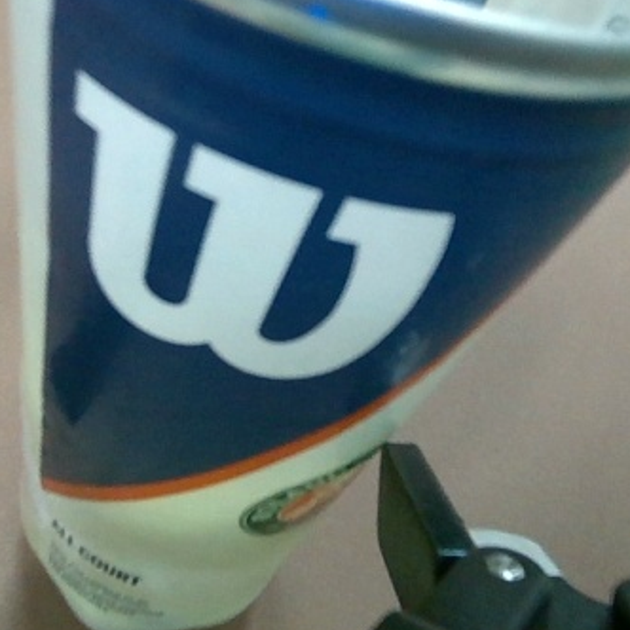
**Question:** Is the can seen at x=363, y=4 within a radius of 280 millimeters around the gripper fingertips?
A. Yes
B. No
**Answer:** A.

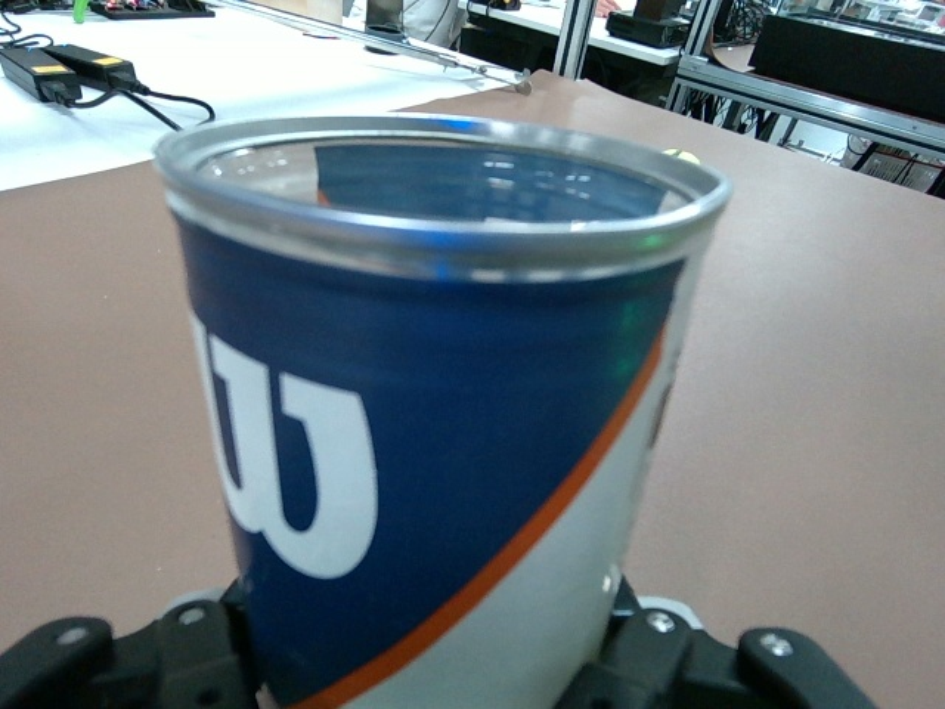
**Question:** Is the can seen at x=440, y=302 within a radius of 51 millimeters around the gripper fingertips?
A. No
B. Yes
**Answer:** A.

